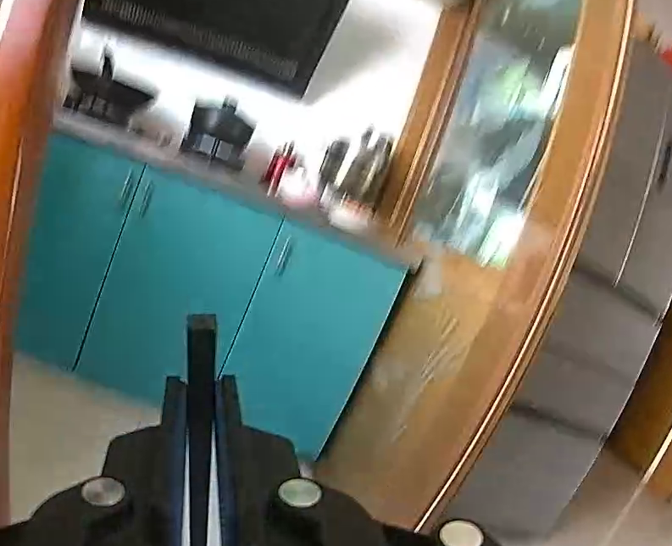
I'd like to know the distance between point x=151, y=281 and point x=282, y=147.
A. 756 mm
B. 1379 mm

A

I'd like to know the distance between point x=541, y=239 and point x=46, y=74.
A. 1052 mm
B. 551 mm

A

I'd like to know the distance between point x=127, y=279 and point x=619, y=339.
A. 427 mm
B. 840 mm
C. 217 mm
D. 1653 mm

D

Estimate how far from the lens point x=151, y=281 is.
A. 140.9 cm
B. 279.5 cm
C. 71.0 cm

A

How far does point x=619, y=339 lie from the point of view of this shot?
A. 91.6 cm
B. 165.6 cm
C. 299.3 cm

B

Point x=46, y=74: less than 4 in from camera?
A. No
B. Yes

A

